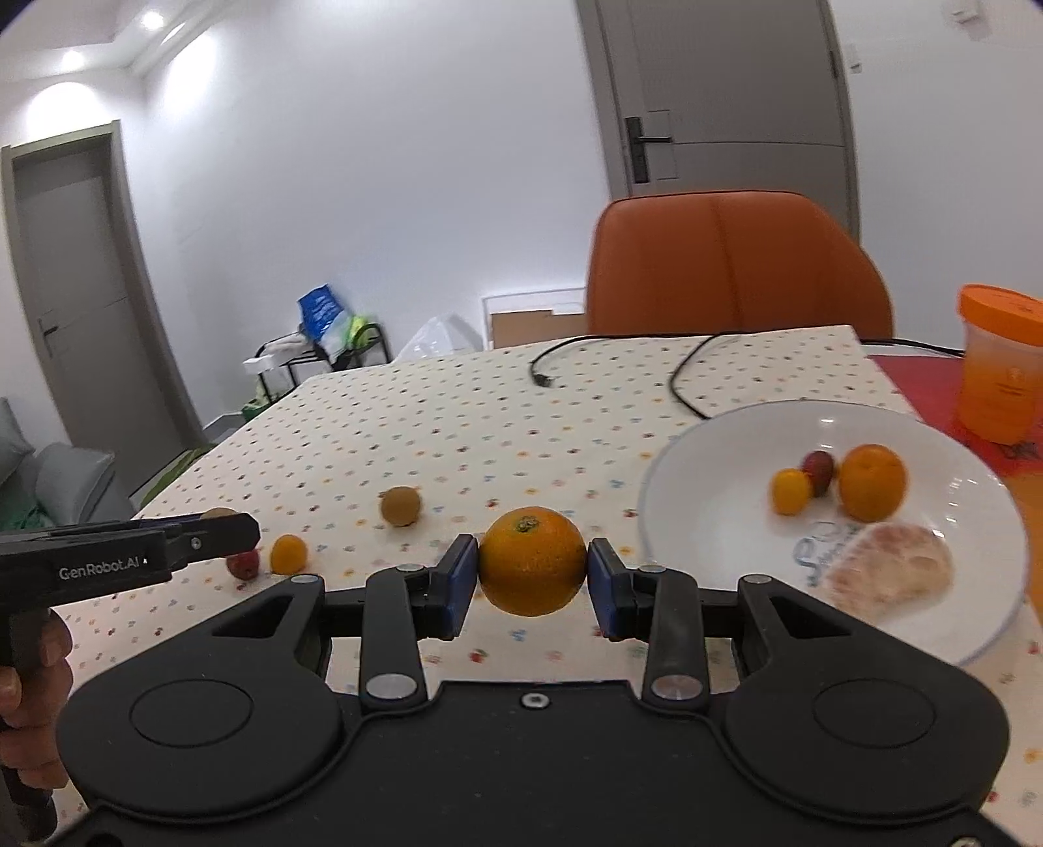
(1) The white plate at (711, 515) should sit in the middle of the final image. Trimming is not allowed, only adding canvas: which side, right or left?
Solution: right
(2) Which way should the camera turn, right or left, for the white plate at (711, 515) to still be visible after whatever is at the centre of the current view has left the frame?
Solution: right
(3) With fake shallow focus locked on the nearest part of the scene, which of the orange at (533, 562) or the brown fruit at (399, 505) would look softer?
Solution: the brown fruit
